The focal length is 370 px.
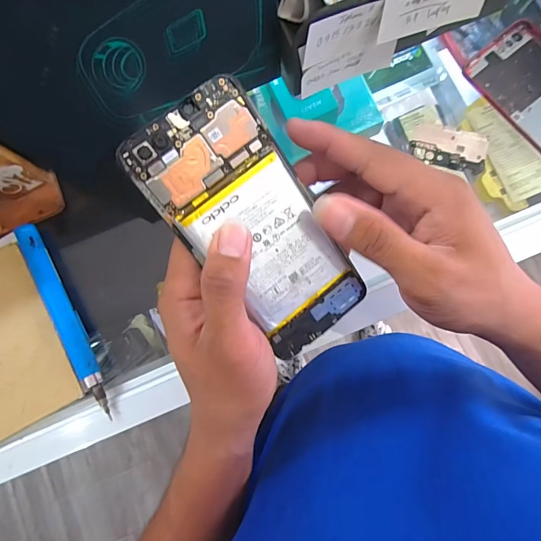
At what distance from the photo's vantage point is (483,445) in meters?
0.194

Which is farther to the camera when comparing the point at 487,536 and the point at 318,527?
the point at 318,527

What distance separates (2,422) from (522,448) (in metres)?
0.404

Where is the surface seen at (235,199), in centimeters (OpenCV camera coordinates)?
(-1.9, -3.8, 19.5)

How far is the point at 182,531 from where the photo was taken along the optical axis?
249mm

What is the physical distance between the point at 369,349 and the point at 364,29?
0.277 metres

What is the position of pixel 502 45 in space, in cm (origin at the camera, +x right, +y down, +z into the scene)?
(20.6, -20.0, 32.6)

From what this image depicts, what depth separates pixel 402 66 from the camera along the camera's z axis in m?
0.591

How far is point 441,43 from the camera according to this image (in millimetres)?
587

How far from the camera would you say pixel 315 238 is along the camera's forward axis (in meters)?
0.213

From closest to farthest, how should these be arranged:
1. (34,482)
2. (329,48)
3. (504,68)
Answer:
1. (329,48)
2. (504,68)
3. (34,482)

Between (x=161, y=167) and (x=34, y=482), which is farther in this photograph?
(x=34, y=482)

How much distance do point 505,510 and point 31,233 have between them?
0.391 meters

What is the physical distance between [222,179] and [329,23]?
0.167 metres

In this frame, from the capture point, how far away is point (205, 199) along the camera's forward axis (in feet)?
0.626

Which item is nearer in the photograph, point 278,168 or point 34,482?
point 278,168

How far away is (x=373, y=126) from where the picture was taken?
21.98 inches

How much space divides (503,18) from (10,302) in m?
0.755

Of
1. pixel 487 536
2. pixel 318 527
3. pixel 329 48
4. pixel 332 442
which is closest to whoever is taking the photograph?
pixel 487 536

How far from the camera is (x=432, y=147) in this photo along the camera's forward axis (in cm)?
32.6

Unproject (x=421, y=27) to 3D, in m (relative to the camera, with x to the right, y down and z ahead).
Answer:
(0.120, -0.194, 0.292)

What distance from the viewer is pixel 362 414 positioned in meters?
0.253

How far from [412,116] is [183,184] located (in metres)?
0.491
